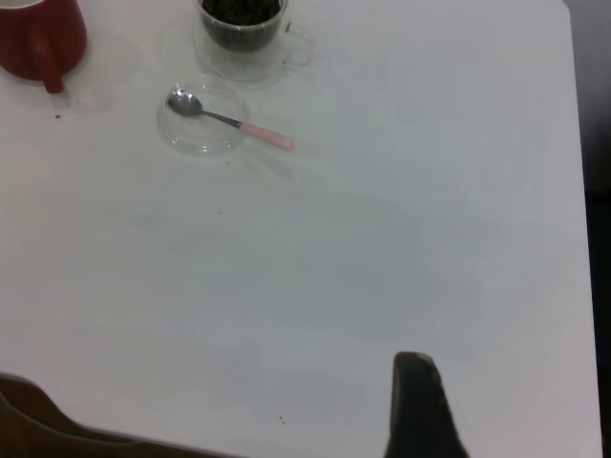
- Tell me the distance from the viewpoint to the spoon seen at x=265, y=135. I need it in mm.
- 568 millimetres
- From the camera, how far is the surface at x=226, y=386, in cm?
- 45.2 centimetres
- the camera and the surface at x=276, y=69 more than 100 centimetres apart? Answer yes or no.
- no
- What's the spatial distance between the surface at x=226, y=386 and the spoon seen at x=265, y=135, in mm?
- 246 millimetres
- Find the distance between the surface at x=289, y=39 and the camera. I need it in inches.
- 24.9 inches
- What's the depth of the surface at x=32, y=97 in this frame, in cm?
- 56.3 centimetres
